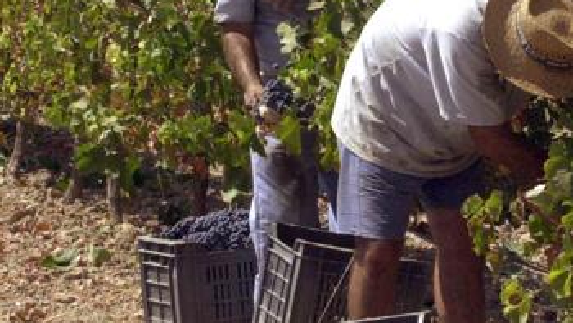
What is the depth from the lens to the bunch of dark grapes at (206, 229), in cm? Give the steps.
Edge pixels: (160, 233), (249, 227)
Physical span across the view ≈ 28.1 cm
Span in pixels = sqrt((249 - 160)^2 + (233 - 227)^2) = 89 px
Focal length ≈ 3380 px
Depth = focal length * physical span / span in pixels = 3380 * 28.1 / 89 = 1067.2 cm
